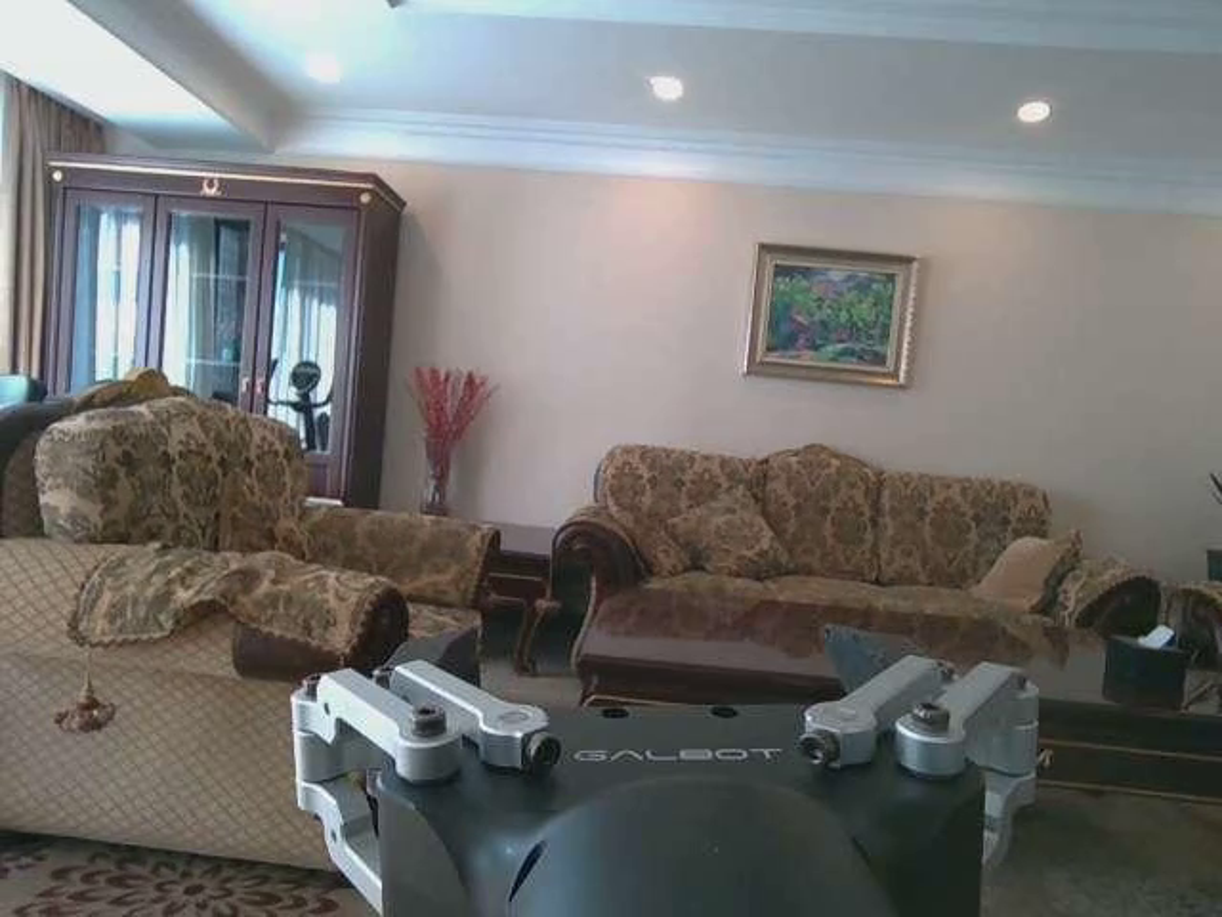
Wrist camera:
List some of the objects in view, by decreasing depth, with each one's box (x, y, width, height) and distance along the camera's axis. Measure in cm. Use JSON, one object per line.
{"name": "framed painting", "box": [745, 245, 173, 141], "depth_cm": 366.0}
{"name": "vase with red branches", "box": [409, 367, 86, 149], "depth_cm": 362.5}
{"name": "beige cushion", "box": [596, 445, 166, 132], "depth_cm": 342.8}
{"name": "dark wooden cabinet", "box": [48, 155, 355, 351], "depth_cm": 341.7}
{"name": "beige cushion", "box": [762, 445, 118, 138], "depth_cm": 341.1}
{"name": "brown curtain", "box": [0, 75, 103, 301], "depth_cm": 340.8}
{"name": "brown floral sofa", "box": [554, 445, 605, 187], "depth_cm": 338.5}
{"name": "beige cushion", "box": [878, 472, 172, 116], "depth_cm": 334.2}
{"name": "brown patterned pillow", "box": [666, 489, 124, 90], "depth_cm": 320.5}
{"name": "beige cushion", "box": [970, 531, 111, 82], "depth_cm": 297.9}
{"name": "dark wooden side table", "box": [487, 522, 72, 152], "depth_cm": 297.2}
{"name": "brown patterned pillow", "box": [613, 512, 78, 65], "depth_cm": 296.4}
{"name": "beige cushion", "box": [642, 571, 135, 29], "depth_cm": 288.4}
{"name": "beige cushion", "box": [218, 411, 91, 149], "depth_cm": 213.8}
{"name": "black tissue box", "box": [1104, 634, 84, 75], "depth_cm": 180.7}
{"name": "beige cushion", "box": [34, 397, 193, 153], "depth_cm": 167.1}
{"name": "brown floral sofa", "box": [0, 390, 496, 477], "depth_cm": 154.6}

